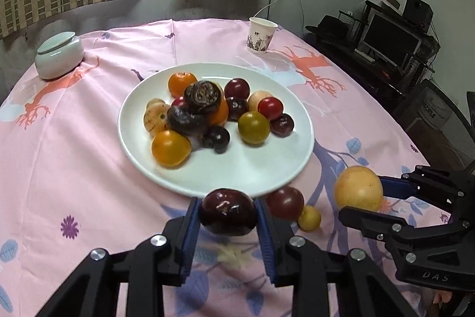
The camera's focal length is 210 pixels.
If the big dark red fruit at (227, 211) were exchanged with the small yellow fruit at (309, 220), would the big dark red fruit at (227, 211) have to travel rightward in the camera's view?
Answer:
yes
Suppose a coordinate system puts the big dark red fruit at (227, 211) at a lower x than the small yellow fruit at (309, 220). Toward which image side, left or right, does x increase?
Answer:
right
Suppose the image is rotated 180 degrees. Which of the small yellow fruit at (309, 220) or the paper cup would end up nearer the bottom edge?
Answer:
the paper cup
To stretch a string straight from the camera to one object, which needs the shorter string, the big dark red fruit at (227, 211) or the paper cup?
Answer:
the big dark red fruit
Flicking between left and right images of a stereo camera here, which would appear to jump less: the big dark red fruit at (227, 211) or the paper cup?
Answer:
the paper cup
